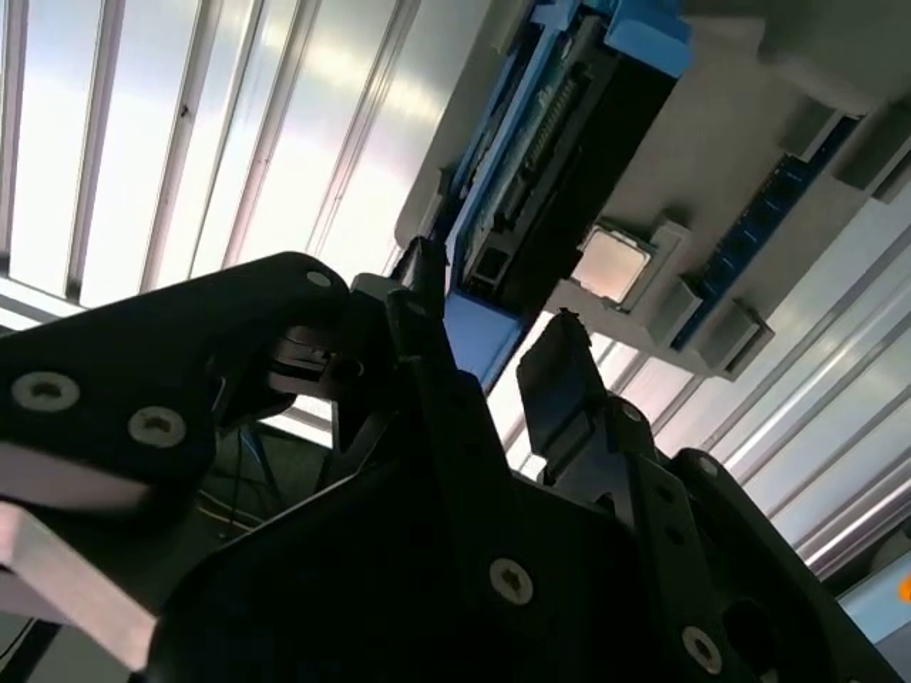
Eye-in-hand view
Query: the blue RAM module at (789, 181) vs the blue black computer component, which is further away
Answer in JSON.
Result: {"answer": "blue RAM module"}
